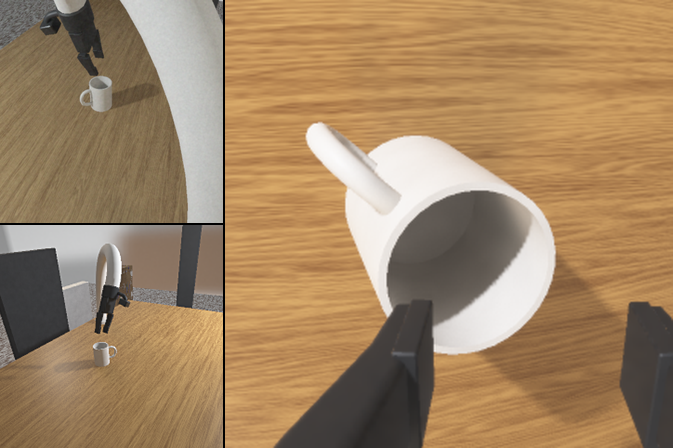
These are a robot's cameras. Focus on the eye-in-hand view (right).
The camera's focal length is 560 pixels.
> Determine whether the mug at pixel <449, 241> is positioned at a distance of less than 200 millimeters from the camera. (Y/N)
N
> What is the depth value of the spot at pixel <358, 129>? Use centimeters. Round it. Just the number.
26
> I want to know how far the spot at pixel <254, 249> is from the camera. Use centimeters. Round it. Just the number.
26
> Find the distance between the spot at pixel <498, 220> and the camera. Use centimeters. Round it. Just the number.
26
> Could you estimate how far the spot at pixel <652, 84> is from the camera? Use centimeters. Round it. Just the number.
30
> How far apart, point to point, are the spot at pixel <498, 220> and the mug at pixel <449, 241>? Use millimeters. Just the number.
42
